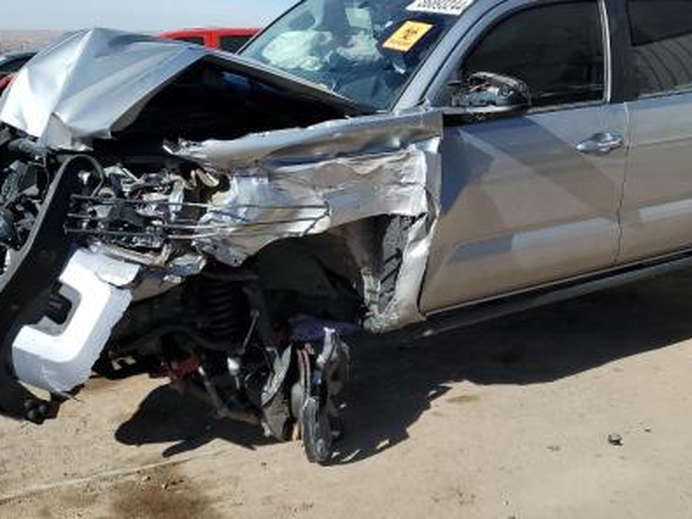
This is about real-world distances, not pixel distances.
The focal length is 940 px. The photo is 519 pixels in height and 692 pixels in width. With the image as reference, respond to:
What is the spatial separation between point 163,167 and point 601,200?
200 centimetres

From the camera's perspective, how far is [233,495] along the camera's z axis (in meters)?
3.67

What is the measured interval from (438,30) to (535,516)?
204cm

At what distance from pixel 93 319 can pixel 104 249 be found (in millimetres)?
244

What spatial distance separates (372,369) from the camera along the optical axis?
4.87 meters

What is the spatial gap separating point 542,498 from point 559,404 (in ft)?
2.92

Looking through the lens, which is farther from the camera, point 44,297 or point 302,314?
point 302,314

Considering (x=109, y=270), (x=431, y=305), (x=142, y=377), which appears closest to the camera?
(x=109, y=270)

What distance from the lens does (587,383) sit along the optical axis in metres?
4.62

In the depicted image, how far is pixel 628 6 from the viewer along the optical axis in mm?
4417

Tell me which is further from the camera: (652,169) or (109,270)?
(652,169)

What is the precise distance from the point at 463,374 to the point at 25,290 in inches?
89.7

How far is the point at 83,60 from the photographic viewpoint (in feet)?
11.8

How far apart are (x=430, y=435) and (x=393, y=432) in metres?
0.17

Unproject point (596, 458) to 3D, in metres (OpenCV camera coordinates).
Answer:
(1.04, 0.82, 3.85)

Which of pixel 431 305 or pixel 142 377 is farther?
pixel 142 377

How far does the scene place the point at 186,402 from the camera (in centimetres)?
454

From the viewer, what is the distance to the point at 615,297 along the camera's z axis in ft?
19.7

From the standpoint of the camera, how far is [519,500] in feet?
11.7

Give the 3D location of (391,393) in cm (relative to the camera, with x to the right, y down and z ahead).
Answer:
(22, 65, 455)

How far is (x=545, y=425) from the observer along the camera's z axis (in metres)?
4.17

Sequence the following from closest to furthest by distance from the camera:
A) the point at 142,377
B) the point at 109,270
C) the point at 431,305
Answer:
1. the point at 109,270
2. the point at 431,305
3. the point at 142,377

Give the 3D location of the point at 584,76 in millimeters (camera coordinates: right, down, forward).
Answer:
(1100, -846, 4247)
